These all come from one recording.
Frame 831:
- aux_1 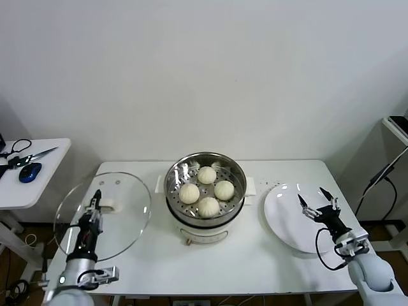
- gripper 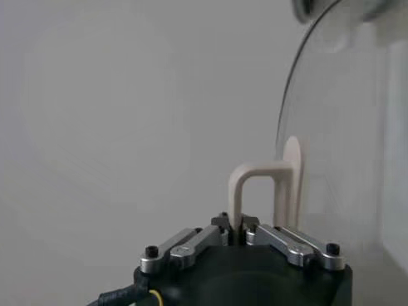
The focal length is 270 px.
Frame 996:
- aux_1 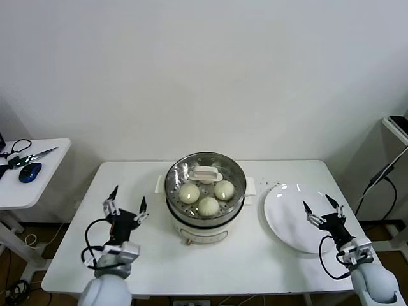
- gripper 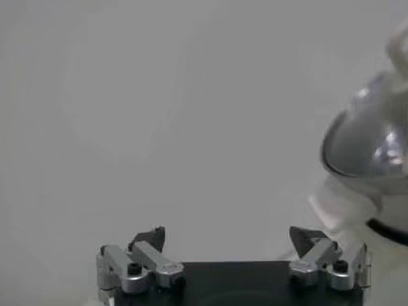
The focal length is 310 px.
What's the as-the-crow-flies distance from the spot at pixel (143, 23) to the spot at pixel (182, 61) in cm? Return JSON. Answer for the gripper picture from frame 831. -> {"answer_cm": 12.1}
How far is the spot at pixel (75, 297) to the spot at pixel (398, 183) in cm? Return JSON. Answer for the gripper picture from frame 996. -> {"answer_cm": 68.4}
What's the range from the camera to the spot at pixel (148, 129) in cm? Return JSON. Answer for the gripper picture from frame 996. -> {"answer_cm": 59.3}
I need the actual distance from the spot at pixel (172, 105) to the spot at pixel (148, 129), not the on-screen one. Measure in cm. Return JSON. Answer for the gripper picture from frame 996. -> {"answer_cm": 6.5}
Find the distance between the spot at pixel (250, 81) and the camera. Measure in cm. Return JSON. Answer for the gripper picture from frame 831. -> {"answer_cm": 58.9}
